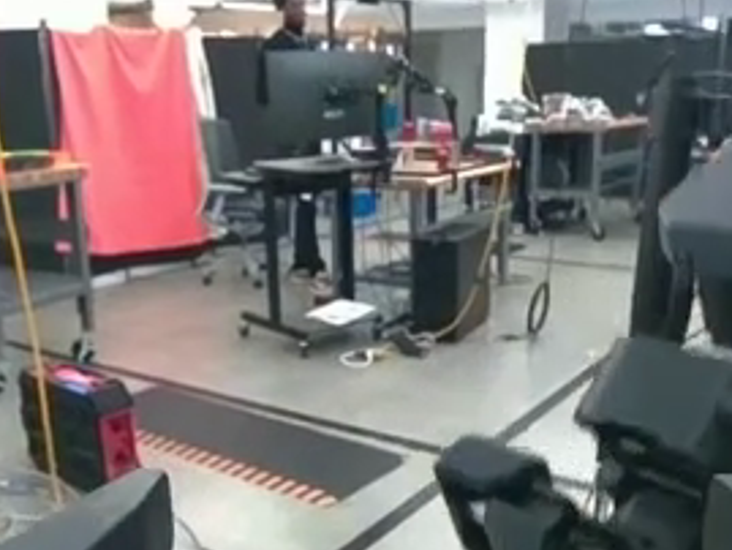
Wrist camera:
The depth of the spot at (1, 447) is 3.41 m.
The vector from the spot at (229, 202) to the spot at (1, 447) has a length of 2.93 m.
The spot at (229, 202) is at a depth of 6.06 m.
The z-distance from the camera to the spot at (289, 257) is 5.76 m.
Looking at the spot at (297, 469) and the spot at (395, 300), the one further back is the spot at (395, 300).
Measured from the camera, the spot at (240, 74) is 4.80 m away.
